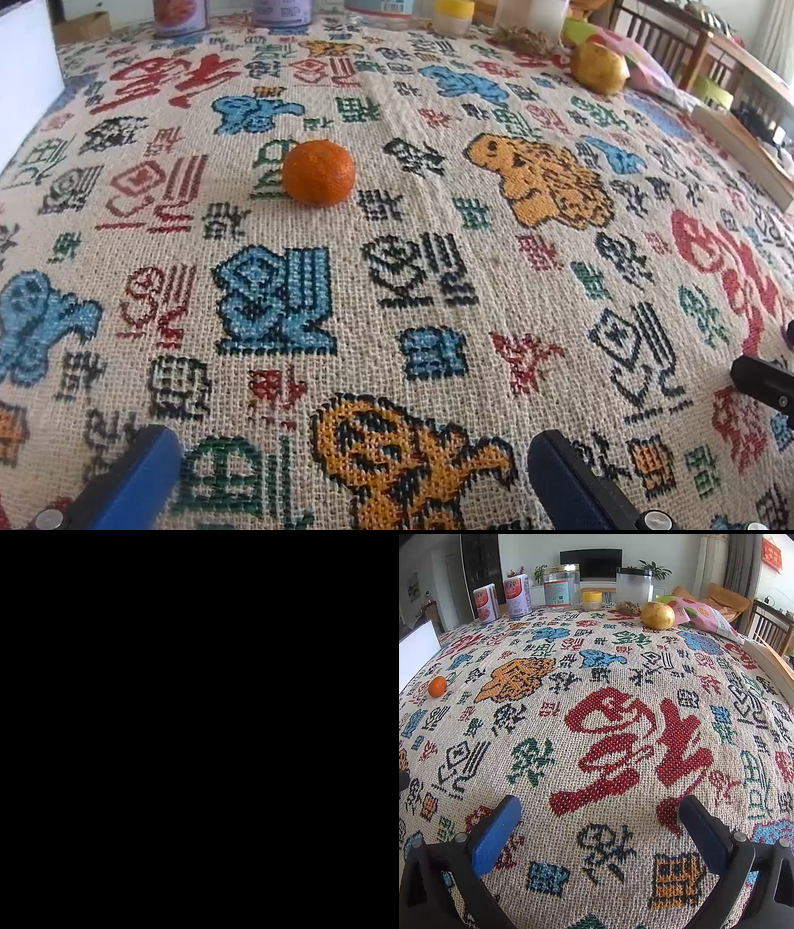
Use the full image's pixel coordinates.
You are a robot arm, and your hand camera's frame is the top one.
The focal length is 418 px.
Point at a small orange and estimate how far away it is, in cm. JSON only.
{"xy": [318, 173], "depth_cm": 16.3}
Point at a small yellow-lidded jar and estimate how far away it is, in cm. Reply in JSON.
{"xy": [452, 14], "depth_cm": 37.0}
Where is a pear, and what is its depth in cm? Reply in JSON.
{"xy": [599, 67], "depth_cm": 31.9}
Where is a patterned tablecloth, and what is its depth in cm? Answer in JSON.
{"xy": [425, 269], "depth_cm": 15.9}
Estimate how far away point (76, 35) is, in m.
1.649
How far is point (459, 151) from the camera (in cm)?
21.9
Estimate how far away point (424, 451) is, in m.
0.115
